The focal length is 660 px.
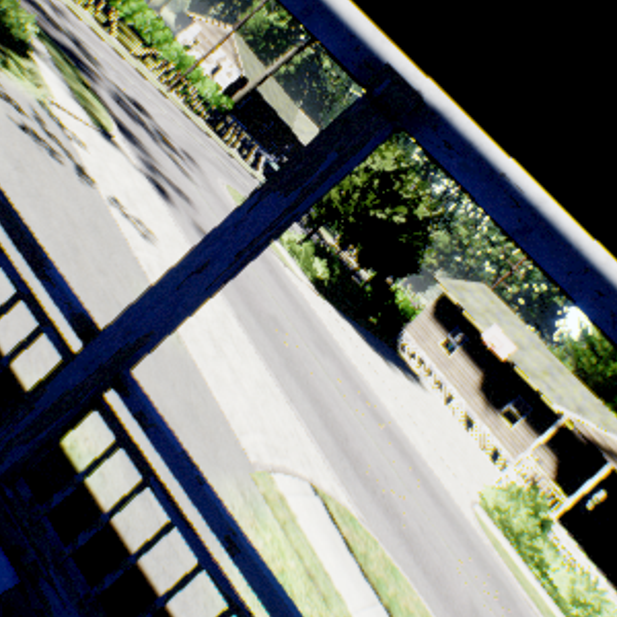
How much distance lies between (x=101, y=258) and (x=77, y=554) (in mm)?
5870

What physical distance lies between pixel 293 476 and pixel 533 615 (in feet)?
37.7

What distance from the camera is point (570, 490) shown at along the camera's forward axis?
35235 mm

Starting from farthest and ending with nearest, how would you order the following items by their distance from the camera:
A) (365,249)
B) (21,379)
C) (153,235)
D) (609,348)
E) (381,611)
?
(609,348) → (365,249) → (153,235) → (381,611) → (21,379)

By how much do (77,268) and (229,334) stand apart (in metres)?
4.38

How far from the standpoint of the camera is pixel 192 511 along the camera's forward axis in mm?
8011

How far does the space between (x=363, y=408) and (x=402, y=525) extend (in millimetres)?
5349

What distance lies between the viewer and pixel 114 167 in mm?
15271

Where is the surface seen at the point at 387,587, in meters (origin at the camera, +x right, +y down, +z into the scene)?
(1.21, 4.12, 11.24)

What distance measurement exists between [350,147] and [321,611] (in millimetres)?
7098

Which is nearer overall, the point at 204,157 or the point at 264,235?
the point at 264,235

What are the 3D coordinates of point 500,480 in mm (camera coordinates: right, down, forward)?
(8968, 7605, 33078)

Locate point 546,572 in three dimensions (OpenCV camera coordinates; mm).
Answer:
(7523, 8035, 23058)

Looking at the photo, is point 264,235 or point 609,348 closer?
point 264,235

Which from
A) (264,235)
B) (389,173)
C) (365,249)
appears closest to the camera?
(264,235)

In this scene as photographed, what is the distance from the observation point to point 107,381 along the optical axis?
12.8 ft

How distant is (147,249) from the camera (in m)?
13.1

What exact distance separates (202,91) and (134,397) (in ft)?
139

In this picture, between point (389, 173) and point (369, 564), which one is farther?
point (389, 173)

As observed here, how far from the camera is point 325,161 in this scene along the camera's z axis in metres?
3.59

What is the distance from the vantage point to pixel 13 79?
44.8 feet

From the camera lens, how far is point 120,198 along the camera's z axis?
14.0m

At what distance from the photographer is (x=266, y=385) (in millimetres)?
13416
